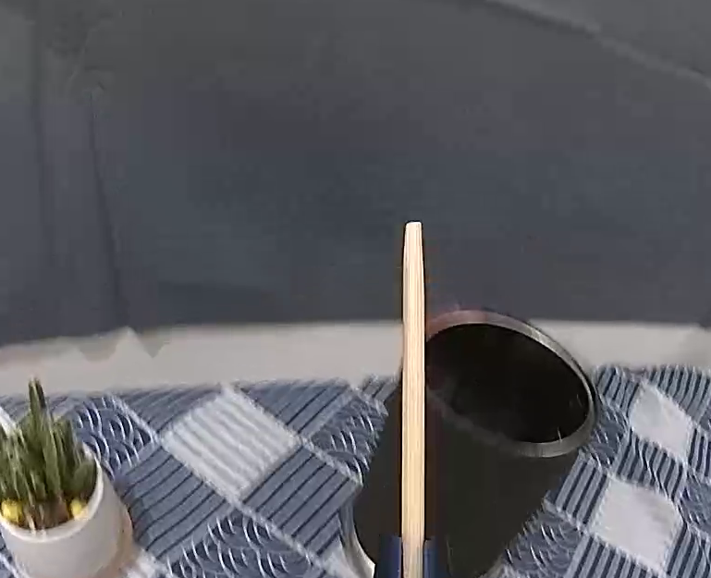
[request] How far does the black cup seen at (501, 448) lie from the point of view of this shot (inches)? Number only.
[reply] 9.3
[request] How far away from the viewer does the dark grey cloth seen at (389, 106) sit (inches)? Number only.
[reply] 15.9
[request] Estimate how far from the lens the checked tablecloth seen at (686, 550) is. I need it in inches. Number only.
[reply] 15.0
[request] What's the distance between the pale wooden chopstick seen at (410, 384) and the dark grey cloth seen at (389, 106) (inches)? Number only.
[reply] 12.4
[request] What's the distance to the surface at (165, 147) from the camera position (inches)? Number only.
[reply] 15.1
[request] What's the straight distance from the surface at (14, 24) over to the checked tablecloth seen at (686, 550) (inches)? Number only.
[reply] 25.4
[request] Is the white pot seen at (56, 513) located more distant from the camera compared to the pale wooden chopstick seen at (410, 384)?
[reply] yes
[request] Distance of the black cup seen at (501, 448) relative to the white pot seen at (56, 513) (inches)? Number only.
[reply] 9.2
